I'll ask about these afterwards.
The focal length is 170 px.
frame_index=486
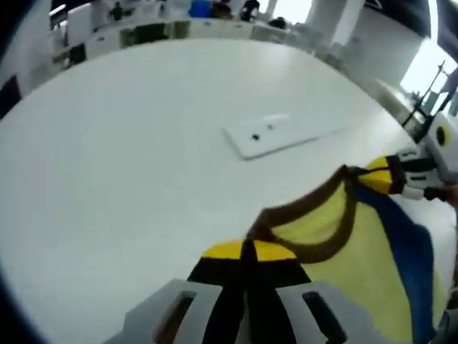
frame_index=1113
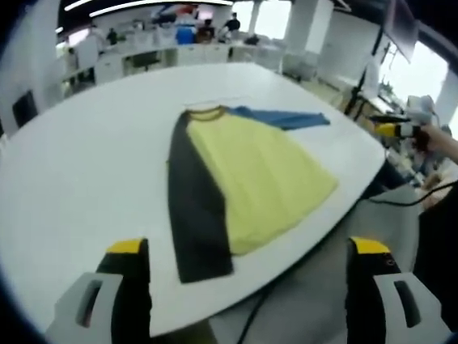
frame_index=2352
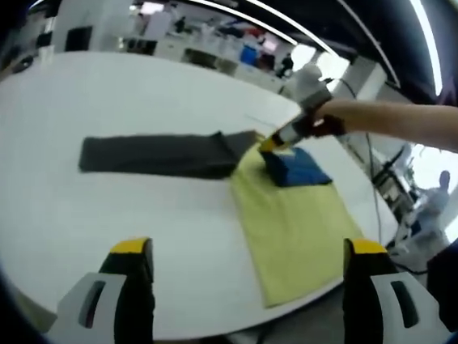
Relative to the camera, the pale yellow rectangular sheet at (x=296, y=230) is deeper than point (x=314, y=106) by 0.047 meters.
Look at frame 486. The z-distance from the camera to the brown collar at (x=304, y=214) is 0.150 meters.
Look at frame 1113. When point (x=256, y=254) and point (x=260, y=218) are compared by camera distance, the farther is point (x=260, y=218).
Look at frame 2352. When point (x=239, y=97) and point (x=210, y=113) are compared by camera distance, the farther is point (x=239, y=97).
